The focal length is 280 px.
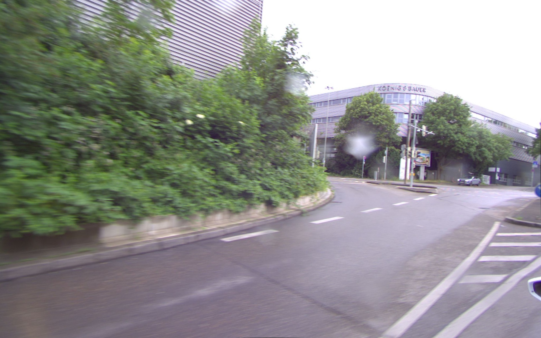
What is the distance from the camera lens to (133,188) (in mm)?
5462

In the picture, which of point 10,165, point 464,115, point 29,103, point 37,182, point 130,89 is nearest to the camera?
point 37,182

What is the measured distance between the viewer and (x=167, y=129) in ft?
23.8

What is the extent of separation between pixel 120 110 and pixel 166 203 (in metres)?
2.76

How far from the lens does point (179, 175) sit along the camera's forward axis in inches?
260

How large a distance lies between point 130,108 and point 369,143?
1762 inches

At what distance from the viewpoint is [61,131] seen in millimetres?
5411

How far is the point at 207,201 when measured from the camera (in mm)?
6374

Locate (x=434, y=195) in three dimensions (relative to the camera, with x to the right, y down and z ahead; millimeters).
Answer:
(8724, 1266, 14993)

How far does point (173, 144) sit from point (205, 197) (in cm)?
196

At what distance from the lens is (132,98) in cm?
706

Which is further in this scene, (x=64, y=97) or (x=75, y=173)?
(x=64, y=97)

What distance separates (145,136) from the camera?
6.69m

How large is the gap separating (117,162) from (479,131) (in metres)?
53.7

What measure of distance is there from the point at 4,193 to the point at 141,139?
9.77 feet

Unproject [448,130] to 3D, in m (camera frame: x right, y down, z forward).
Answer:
(28.24, -6.19, 44.45)

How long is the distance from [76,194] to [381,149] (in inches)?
1864

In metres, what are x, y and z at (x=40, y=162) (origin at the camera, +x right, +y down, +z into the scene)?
(-4.35, -0.16, 5.20)

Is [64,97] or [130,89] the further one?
[130,89]

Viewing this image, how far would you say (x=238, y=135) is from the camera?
900cm

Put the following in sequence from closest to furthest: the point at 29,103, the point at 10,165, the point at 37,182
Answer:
the point at 37,182, the point at 10,165, the point at 29,103

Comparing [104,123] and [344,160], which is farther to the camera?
[344,160]

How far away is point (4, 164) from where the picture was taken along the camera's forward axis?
4.87 metres
